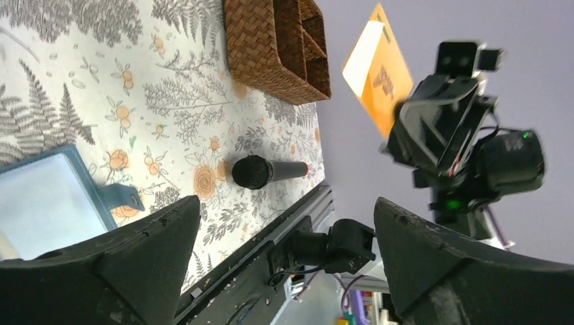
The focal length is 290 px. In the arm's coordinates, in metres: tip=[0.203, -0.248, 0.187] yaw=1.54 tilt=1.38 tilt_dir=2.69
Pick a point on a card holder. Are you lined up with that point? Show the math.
Card holder: pixel (56, 206)
Going straight down, the gripper lands at: (84, 211)
Offset right in the image ≈ -0.019 m
Offset up in the image ≈ 0.002 m
Image right, in the arm's axes = (cos(yaw), sin(yaw)) = (cos(1.54), sin(1.54)) = (0.031, 1.000)
Image up, in the arm's axes = (-sin(yaw), cos(yaw)) = (-1.000, 0.031)
Move = offset right × image right + offset up × image up = -0.019 × (0.031, 1.000) + 0.002 × (-1.000, 0.031) = (-0.003, -0.019) m
Target = tip + move = (0.203, -0.248) + (-0.003, -0.019) = (0.200, -0.267) m
Length of the move = √((-0.003)² + (-0.019)²) = 0.019 m
Lined up (within 0.02 m)? 0.019 < 0.02, so yes
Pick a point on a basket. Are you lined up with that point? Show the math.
Basket: pixel (273, 28)
Going straight down, the gripper lands at: (84, 211)
Offset right in the image ≈ 0.155 m
Offset up in the image ≈ 0.248 m
Image right, in the arm's axes = (cos(yaw), sin(yaw)) = (cos(1.54), sin(1.54)) = (0.031, 1.000)
Image up, in the arm's axes = (-sin(yaw), cos(yaw)) = (-1.000, 0.031)
Move = offset right × image right + offset up × image up = 0.155 × (0.031, 1.000) + 0.248 × (-1.000, 0.031) = (-0.243, 0.163) m
Target = tip + move = (0.203, -0.248) + (-0.243, 0.163) = (-0.040, -0.085) m
Length of the move = √((-0.243)² + 0.163²) = 0.293 m
Lined up (within 0.02 m)? 0.293 ≥ 0.02, so no
